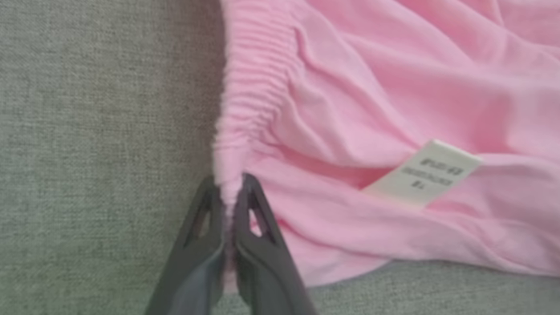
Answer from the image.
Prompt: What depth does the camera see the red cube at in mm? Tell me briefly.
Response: There isn't a red cube in this view.

Prompt: Where in the image do you see the small white label, and how far from the camera (in mm)?
Response: x=425, y=174, 126 mm

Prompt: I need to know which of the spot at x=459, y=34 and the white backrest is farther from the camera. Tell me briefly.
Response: I can't find the white backrest in this picture.

